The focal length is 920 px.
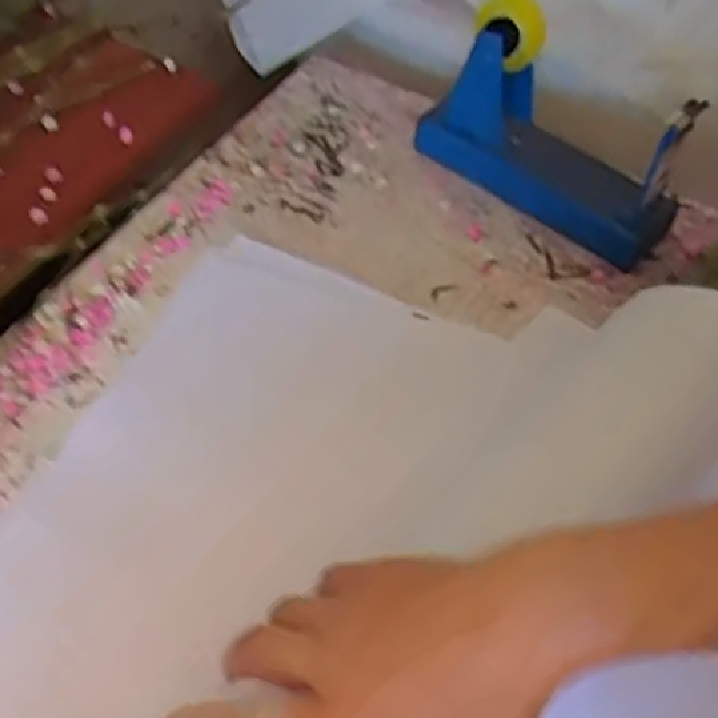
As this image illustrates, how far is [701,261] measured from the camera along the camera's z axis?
2.361ft

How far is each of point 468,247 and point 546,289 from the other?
7.0 centimetres

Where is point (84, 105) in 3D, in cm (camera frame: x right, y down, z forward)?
(-22.8, -20.9, 77.7)

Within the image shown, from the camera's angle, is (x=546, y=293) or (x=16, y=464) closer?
(x=16, y=464)

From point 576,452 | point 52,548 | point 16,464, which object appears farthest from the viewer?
point 576,452

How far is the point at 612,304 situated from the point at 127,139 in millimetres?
411

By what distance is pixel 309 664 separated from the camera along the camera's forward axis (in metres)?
0.384

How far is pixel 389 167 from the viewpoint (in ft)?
2.532

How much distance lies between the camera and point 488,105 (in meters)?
0.720

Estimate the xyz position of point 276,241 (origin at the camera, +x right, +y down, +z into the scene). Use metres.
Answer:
(-0.063, -0.089, 0.709)

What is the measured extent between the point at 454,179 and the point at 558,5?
25.7 centimetres

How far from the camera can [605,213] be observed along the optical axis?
71.2cm

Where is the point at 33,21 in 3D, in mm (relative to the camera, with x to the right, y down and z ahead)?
(-311, -321, 901)

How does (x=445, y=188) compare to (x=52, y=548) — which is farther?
(x=445, y=188)

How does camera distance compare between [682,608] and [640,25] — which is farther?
[640,25]

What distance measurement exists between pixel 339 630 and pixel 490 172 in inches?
18.44

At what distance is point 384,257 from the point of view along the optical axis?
2.331 feet

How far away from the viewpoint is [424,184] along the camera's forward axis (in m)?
0.762

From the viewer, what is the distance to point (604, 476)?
645 millimetres

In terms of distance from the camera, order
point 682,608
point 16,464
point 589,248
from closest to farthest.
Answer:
point 682,608 < point 16,464 < point 589,248

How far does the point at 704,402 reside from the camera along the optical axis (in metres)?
0.601

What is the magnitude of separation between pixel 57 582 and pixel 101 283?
24.9cm

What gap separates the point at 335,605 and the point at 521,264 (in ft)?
1.249
